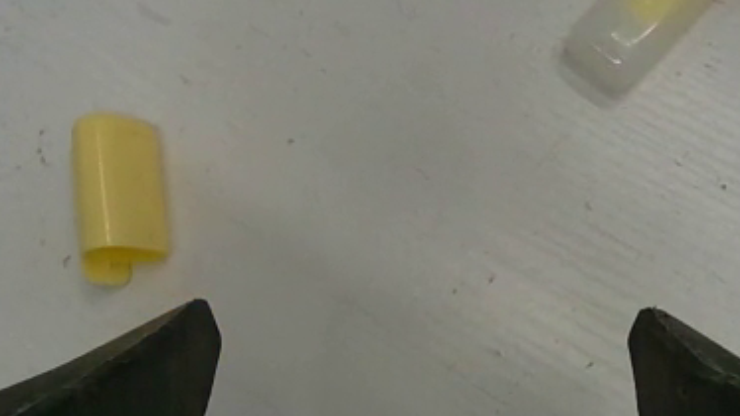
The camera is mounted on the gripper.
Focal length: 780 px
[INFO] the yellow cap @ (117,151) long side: 4.5 centimetres.
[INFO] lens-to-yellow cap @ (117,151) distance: 20.9 centimetres.
